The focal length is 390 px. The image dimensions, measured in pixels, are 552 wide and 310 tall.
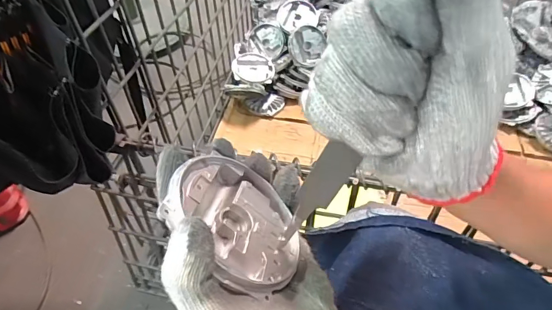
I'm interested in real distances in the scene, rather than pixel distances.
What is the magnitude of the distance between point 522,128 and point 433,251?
73.9cm

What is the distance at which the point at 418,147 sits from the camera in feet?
0.673

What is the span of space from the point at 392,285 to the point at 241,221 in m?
0.182

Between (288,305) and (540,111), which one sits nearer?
(288,305)

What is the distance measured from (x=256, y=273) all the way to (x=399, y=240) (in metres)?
0.185

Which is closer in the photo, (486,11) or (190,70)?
(486,11)

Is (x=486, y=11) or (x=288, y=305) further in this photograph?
(x=288, y=305)

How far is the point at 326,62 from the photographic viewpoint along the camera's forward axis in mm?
194

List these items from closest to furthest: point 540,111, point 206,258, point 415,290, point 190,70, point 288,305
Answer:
1. point 206,258
2. point 288,305
3. point 415,290
4. point 190,70
5. point 540,111

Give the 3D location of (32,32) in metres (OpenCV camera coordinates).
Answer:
(-0.267, -0.135, 0.432)

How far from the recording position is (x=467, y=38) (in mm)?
172

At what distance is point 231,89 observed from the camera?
1004mm

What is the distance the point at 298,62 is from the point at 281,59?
0.056 metres

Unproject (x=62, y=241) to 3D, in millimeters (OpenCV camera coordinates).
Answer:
(-504, 206, 932)

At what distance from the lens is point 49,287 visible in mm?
874

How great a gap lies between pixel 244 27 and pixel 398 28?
3.566ft

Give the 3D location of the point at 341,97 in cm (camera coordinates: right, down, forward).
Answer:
(3.2, -2.8, 19.4)

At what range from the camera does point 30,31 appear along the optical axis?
1.410 ft

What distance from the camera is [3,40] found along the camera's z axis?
0.400m

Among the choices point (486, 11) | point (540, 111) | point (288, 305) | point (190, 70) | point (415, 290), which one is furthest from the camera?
point (540, 111)

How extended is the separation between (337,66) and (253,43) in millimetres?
1006

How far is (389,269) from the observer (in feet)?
1.267

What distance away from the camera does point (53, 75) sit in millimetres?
434
